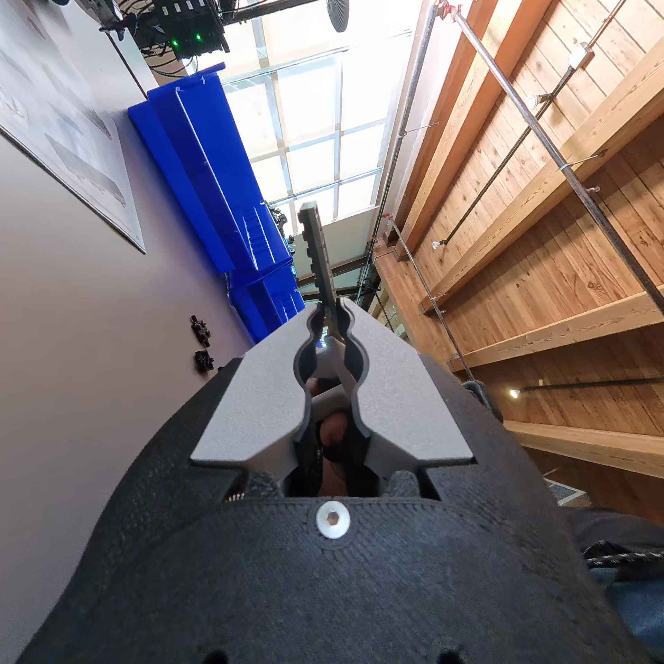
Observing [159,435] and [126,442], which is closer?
[159,435]

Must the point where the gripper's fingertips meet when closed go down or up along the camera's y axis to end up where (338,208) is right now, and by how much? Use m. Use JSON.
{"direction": "up", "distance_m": 1.982}

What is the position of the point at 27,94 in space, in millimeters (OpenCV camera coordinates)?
(-143, -111, 131)

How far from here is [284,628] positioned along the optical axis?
0.039 m

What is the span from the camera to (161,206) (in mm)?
262

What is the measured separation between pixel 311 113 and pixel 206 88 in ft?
10.171

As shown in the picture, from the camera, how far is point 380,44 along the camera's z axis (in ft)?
8.426

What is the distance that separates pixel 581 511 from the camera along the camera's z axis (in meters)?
0.279

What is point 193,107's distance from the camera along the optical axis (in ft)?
1.540

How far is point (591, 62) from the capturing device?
199.7 centimetres

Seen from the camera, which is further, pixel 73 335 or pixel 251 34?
pixel 251 34

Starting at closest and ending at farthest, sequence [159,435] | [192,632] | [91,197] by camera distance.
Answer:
[192,632] < [159,435] < [91,197]

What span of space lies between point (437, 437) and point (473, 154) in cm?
417.8

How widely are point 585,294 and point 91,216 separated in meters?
3.537

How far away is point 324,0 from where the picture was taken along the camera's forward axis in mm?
2152

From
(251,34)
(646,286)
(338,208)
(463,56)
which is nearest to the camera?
(646,286)

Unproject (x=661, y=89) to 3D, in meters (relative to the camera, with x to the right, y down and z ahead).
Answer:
(1.804, -1.327, 1.526)

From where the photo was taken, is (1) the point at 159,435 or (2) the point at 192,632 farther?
(1) the point at 159,435

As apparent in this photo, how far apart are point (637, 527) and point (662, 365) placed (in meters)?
3.137

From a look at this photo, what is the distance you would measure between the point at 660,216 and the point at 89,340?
10.169 ft

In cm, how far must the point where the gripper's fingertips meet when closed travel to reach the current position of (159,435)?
10.3

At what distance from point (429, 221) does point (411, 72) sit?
2132 millimetres

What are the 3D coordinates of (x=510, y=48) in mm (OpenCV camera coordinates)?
(1478, -2341, 2301)

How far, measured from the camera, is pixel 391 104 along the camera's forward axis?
10.287 ft

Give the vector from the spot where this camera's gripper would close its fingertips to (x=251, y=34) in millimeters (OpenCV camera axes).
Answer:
(-629, -2298, 2017)

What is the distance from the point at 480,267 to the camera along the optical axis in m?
3.691

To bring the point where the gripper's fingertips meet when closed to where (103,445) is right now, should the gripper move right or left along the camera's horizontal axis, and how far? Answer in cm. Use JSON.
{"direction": "left", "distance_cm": 8.2}
